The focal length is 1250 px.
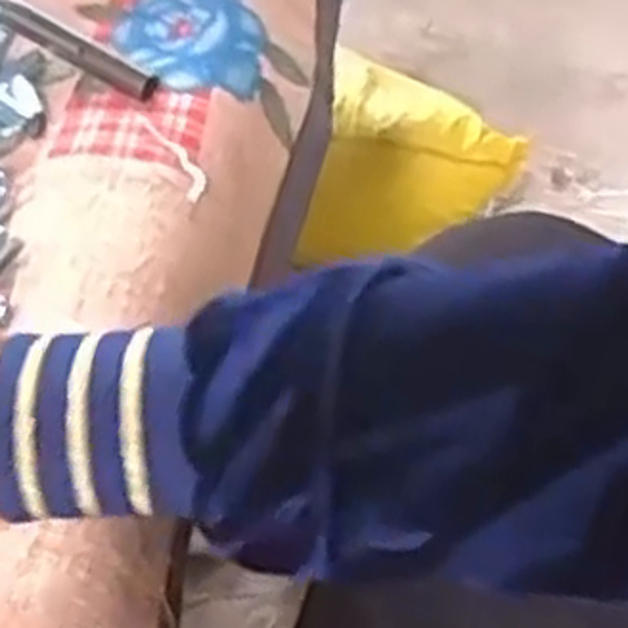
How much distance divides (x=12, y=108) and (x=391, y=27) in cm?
118.0

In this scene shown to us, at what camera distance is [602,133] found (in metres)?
1.599

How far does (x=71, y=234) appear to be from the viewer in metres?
0.546

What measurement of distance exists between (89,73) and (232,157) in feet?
0.290

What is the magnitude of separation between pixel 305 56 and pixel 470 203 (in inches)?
22.95

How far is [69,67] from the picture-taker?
65.3 cm

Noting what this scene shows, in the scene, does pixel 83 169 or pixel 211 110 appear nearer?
pixel 83 169

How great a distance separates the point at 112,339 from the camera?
388 mm

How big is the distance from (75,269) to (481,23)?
1.452 metres

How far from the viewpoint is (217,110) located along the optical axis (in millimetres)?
650

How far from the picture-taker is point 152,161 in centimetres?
59.5

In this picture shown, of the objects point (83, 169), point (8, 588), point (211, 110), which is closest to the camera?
point (8, 588)

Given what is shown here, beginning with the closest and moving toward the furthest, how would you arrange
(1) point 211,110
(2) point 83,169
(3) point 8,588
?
(3) point 8,588 → (2) point 83,169 → (1) point 211,110

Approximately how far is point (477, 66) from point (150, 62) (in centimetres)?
109.5

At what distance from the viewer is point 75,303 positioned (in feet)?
1.696

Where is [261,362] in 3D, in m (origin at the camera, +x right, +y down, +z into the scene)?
(-0.015, 0.014, 0.351)

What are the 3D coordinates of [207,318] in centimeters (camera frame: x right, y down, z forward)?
(-3.1, 0.1, 36.8)

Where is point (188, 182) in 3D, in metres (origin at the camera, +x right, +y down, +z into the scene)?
(-0.059, -0.061, 0.592)

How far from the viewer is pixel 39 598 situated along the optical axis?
402 millimetres

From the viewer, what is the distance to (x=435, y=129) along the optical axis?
52.07 inches

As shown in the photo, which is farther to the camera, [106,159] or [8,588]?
[106,159]

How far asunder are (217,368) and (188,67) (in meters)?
0.344

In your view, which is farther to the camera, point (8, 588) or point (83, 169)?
point (83, 169)
